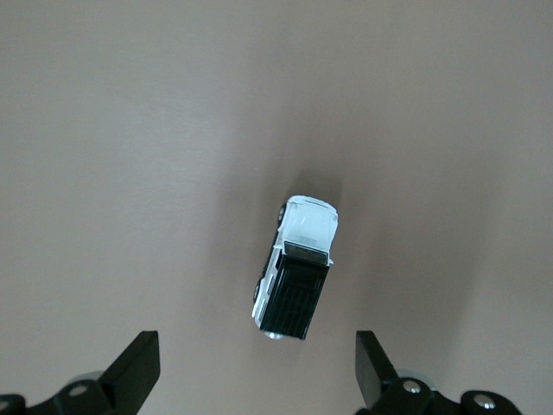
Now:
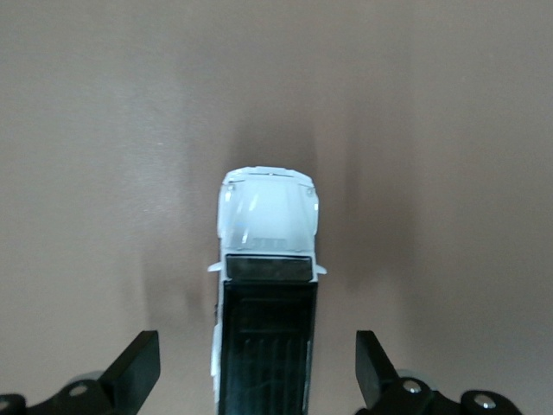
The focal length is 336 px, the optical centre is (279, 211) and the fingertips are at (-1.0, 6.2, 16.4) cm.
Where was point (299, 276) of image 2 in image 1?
[320, 261]
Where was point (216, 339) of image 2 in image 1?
[265, 285]
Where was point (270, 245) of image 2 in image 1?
[308, 241]
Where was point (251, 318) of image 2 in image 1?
[292, 276]
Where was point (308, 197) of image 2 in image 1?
[333, 221]
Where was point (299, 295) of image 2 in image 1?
[318, 271]
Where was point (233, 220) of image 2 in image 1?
[292, 224]
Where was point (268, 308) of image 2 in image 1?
[302, 273]
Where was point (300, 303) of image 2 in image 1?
[318, 275]
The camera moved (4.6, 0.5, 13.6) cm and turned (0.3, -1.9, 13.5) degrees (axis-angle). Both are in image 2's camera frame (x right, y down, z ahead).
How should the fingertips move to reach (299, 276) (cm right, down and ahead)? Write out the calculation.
Match in image 1: (320, 261)
Lens distortion: small
Corrected for the turn = (320, 261) rotated by (-0.3, 1.9, -13.5) degrees = (342, 251)
Parallax in x = 342 - 299 = 43 px
Pixels from centre = 342 - 279 = 63 px
Depth = (focal length · move right - pixels from centre · move ahead) / parallax = (336 · 4.6 - 63 · 13.6) / 43 = (1545.6 - 856.8) / 43 = 688.8 / 43 = 16.0 cm
Right of the camera = (x - centre x) · depth / focal length = (299 - 279) · 16.0 / 336 = 1.0 cm
Down from the camera = (y - centre y) · depth / focal length = (276 - 211) · 16.0 / 336 = 3.1 cm
Offset = (right, down, depth) - fingertips = (1.0, 3.1, 16.0) - (-1.0, 6.2, 16.4) = (2.0, -3.1, -0.4) cm
Between the fingers? no
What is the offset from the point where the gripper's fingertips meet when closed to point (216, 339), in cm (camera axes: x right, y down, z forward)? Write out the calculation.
Match in image 1: (265, 285)
Lens distortion: small
Corrected for the turn = (265, 285) rotated by (-0.3, 1.9, -13.5) degrees = (294, 287)
Parallax in x = 294 - 216 = 78 px
Pixels from centre = 294 - 279 = 15 px
Depth = (focal length · move right - pixels from centre · move ahead) / parallax = (336 · 4.6 - 15 · 13.6) / 78 = (1545.6 - 204) / 78 = 1341.6 / 78 = 17.2 cm
Right of the camera = (x - centre x) · depth / focal length = (216 - 279) · 17.2 / 336 = -3.2 cm
Down from the camera = (y - centre y) · depth / focal length = (339 - 211) · 17.2 / 336 = 6.6 cm
Offset = (right, down, depth) - fingertips = (-3.2, 6.6, 17.2) - (-1.0, 6.2, 16.4) = (-2.2, 0.4, 0.8) cm
Between the fingers? maybe
